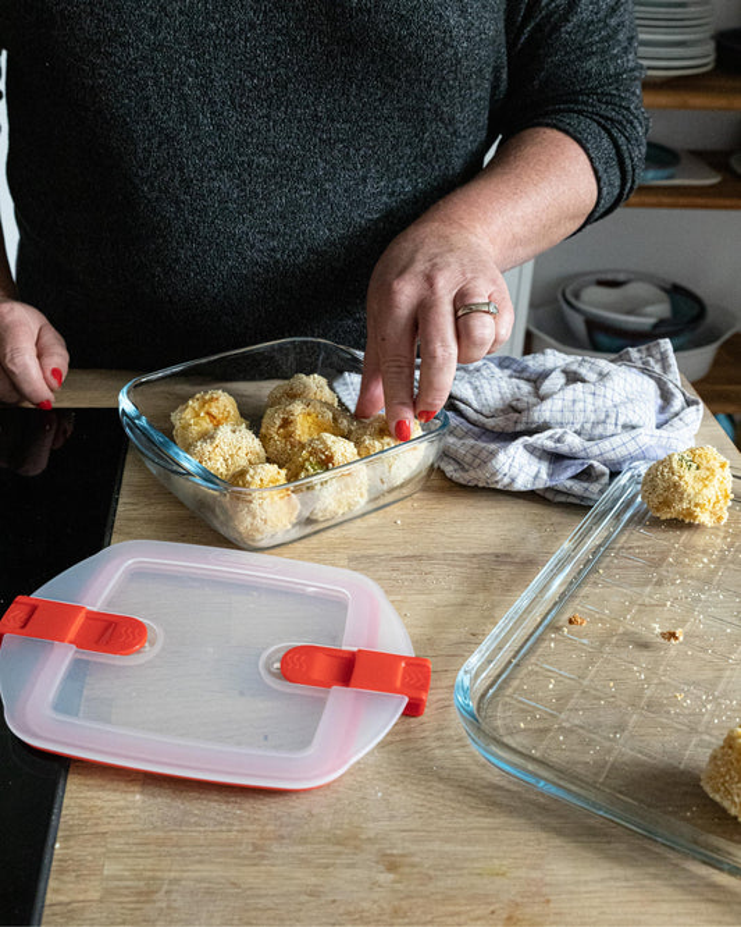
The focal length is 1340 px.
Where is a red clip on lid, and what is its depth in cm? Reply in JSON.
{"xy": [360, 671], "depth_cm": 69.7}
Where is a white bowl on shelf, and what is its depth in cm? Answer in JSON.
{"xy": [688, 357], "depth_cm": 173.3}
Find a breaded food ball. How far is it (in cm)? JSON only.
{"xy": [299, 426], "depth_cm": 83.3}
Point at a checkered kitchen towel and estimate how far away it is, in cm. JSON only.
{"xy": [566, 421], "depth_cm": 87.6}
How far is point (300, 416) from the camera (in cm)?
83.9
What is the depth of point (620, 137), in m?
1.02
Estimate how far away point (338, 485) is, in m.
0.79
